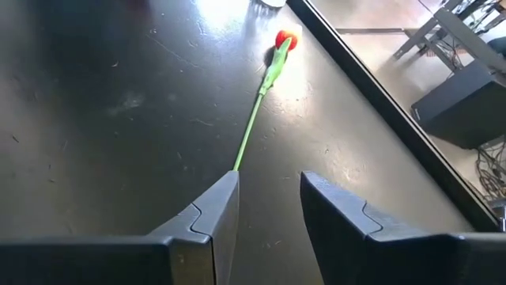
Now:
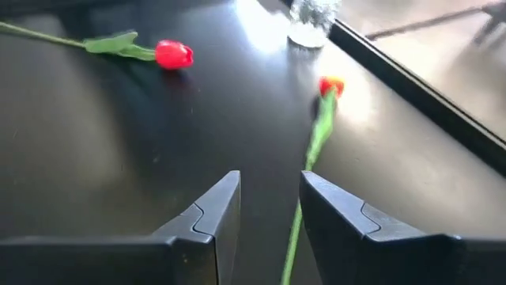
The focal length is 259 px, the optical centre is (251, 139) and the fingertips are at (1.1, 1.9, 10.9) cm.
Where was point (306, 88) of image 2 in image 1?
[263, 39]
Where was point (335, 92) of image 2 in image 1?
[289, 44]
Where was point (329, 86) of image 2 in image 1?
[285, 38]
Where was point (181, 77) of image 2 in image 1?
out of view
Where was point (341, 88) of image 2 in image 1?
[294, 43]
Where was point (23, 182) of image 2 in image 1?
out of view
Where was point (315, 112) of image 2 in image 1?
[270, 58]
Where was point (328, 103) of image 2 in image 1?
[282, 50]
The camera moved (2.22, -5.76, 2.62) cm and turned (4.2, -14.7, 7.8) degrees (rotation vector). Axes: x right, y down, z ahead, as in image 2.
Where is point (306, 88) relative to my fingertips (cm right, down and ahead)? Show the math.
In image 1: (263, 39)
Lens distortion: small
With the camera's turn undone = (263, 39) rotated by (-4.2, 14.7, -7.8) degrees = (318, 52)
Parallax in y = 52 - 88 = -36 px
Pixels from centre = 52 - 139 = -87 px
Depth = (focal length * move down - pixels from centre * move ahead) / parallax = (259 * (-5.76) - (-87) * 2.62) / (-36) = (-1491.84 - (-227.94)) / (-36) = -1263.9 / (-36) = 35.1 cm
Right of the camera = (x - centre x) * depth / focal length = (306 - 251) * 35.1 / 259 = 7.5 cm
Down from the camera = (y - centre y) * depth / focal length = (88 - 139) * 35.1 / 259 = -6.9 cm
Offset = (right, down, depth) - fingertips = (7.5, -6.9, 35.1) - (1.1, 1.9, 10.9) = (6.4, -8.8, 24.2) cm
Between the fingers? no
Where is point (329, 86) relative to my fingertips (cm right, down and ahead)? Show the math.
In image 1: (285, 38)
Lens distortion: small
With the camera's turn undone = (285, 38) rotated by (-4.2, 14.7, -7.8) degrees = (341, 45)
Parallax in y = 45 - 86 = -41 px
Pixels from centre = 45 - 139 = -94 px
Depth = (focal length * move down - pixels from centre * move ahead) / parallax = (259 * (-5.76) - (-94) * 2.62) / (-41) = (-1491.84 - (-246.28)) / (-41) = -1245.56 / (-41) = 30.4 cm
Right of the camera = (x - centre x) * depth / focal length = (329 - 251) * 30.4 / 259 = 9.2 cm
Down from the camera = (y - centre y) * depth / focal length = (86 - 139) * 30.4 / 259 = -6.2 cm
Offset = (right, down, depth) - fingertips = (9.2, -6.2, 30.4) - (1.1, 1.9, 10.9) = (8.1, -8.1, 19.5) cm
Between the fingers? no
